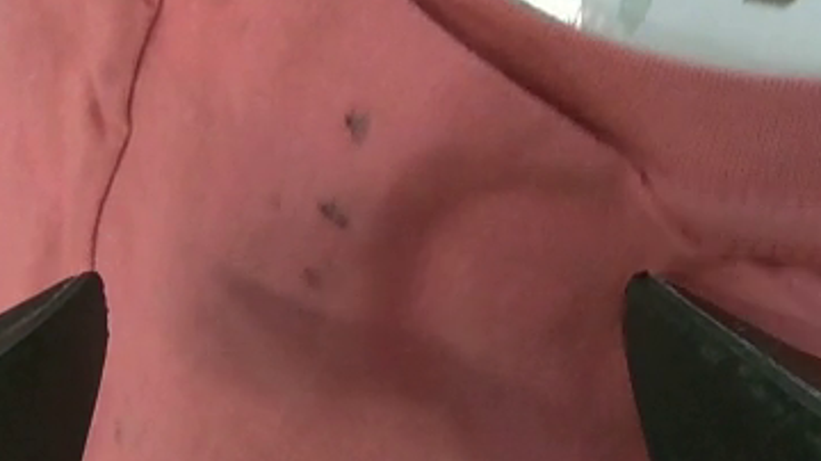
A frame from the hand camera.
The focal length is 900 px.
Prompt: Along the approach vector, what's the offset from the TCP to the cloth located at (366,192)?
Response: 0.020 m.

